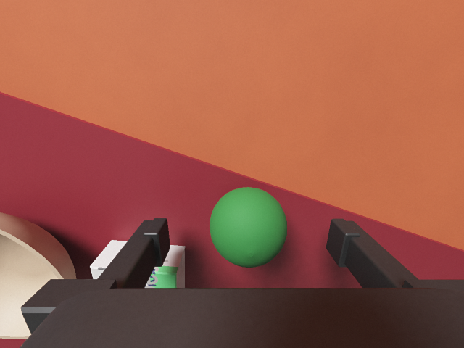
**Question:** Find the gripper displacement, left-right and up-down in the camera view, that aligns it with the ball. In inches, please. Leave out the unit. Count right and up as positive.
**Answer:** (-0.1, 0.7)

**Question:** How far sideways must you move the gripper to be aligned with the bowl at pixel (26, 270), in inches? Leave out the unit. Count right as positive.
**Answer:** -6.1

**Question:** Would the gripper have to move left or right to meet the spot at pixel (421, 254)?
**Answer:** right

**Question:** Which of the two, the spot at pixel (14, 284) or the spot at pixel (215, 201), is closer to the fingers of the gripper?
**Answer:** spot at pixel (215, 201)

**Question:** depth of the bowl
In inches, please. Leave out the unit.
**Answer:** 5.4

